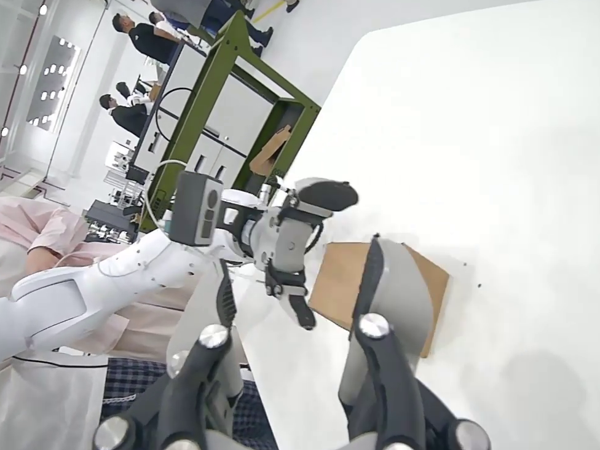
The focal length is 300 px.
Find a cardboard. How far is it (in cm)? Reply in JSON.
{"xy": [261, 164], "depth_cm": 114.3}
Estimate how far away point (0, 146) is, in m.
4.71
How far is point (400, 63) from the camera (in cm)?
41.4
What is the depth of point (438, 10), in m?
1.29
